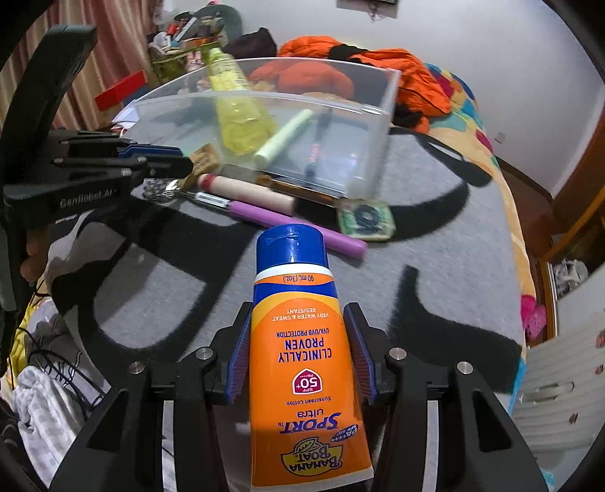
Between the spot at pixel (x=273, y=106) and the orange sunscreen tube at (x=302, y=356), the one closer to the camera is the orange sunscreen tube at (x=302, y=356).
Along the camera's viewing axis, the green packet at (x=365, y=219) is 15 centimetres out.
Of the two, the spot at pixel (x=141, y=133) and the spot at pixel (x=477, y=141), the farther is the spot at pixel (x=477, y=141).
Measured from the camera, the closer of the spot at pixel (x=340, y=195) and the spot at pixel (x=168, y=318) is the spot at pixel (x=168, y=318).
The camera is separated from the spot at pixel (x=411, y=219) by 16 centimetres.
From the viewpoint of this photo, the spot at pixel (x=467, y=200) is 17 centimetres away.
